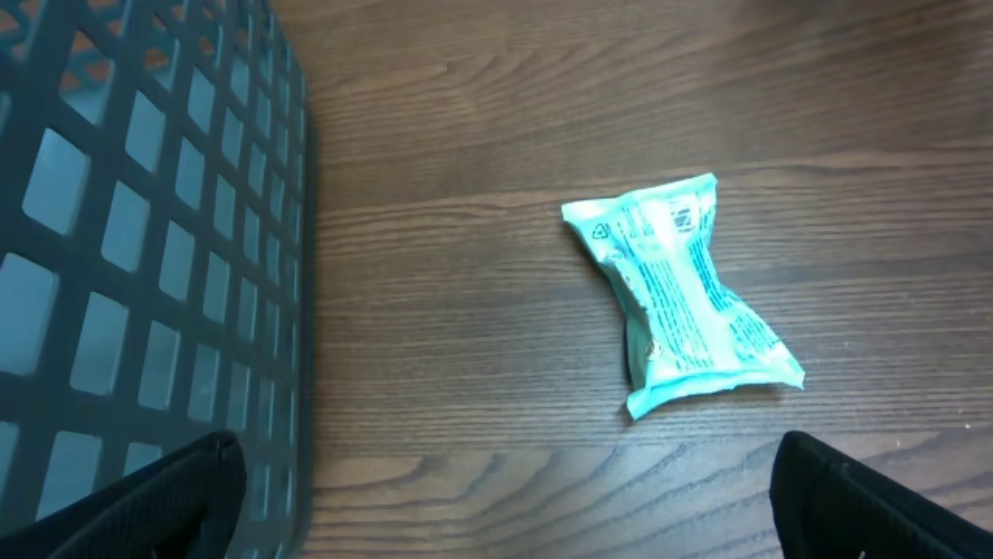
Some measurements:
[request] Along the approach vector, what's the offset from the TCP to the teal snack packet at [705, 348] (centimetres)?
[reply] Roughly 12.7 cm ahead of the tips.
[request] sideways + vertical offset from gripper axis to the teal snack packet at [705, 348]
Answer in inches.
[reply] Move 3.8 in to the right and 2.3 in down.
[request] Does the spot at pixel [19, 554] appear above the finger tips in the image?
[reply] No.
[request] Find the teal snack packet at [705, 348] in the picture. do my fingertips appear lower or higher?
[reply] The fingertips are lower in the picture.
